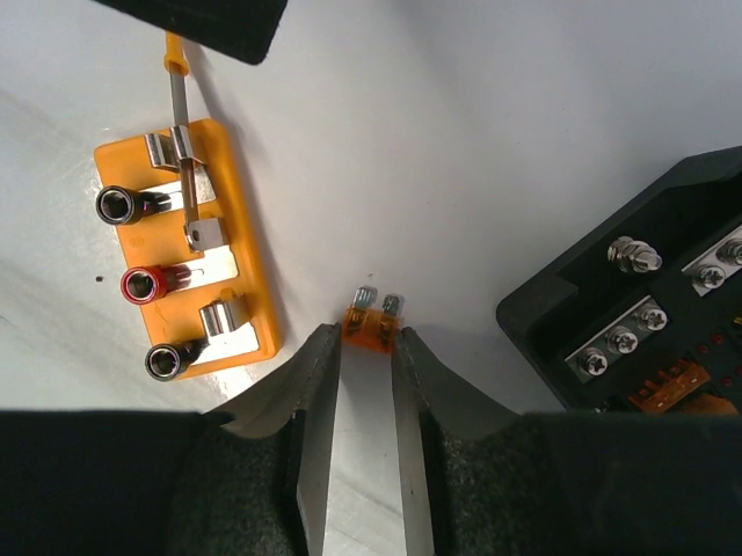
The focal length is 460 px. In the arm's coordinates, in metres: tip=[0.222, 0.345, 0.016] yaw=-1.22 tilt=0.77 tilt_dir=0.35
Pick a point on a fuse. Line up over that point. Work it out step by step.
Fuse: pixel (369, 327)
Going straight down, the gripper lands at: (357, 334)
Offset right in the image ~ 0.004 m
Offset up in the image ~ 0.002 m
Image right, in the arm's axes = (cos(yaw), sin(yaw)) = (cos(-1.22), sin(-1.22)) = (0.344, -0.939)
Image up, in the arm's axes = (-sin(yaw), cos(yaw)) = (0.939, 0.344)
Move = offset right * image right + offset up * image up = 0.004 * (0.344, -0.939) + 0.002 * (0.939, 0.344) = (0.003, -0.003) m
New position = tip + move = (0.222, 0.345) + (0.003, -0.003) = (0.225, 0.342) m
Length of the move = sqrt(0.003**2 + (-0.003)**2) = 0.004 m
Lined up before moving (within 0.02 m)? 0.004 < 0.02, so yes
